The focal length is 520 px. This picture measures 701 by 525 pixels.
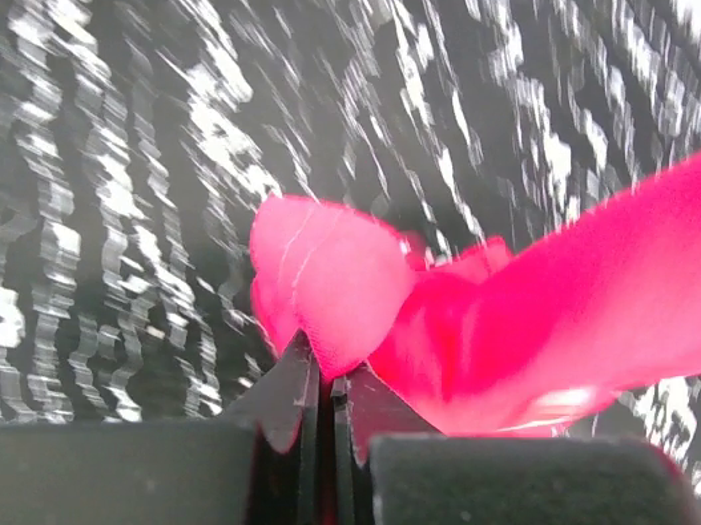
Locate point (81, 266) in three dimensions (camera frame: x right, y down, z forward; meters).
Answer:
(-0.240, 0.004, 0.455)

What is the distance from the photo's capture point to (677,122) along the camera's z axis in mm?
603

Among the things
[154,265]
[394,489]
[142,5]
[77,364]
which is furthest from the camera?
[142,5]

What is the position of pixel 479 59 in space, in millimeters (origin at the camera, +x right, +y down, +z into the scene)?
(146, -231, 597)

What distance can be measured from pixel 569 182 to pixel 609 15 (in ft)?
0.833

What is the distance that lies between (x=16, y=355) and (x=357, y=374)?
0.422m

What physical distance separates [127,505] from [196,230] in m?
0.472

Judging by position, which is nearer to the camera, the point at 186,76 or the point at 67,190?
the point at 67,190

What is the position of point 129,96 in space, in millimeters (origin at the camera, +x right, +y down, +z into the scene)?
(-224, -168, 522)

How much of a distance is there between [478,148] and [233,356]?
1.082 feet

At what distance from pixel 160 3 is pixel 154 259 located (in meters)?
0.301

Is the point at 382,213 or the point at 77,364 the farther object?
the point at 382,213

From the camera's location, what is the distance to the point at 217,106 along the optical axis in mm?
530

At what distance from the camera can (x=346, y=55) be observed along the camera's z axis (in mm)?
574

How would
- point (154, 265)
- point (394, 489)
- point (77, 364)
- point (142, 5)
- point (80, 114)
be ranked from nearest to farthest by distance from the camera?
point (394, 489) → point (77, 364) → point (154, 265) → point (80, 114) → point (142, 5)

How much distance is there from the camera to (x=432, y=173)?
0.537 meters

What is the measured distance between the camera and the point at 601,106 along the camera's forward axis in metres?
0.596

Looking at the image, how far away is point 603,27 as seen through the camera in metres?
0.640

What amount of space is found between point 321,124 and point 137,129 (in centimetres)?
18.3

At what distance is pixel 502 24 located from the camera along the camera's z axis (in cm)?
62.0

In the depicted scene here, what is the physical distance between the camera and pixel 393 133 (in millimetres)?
547

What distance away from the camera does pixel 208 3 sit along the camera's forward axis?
1.886 feet

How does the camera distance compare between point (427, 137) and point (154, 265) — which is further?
point (427, 137)
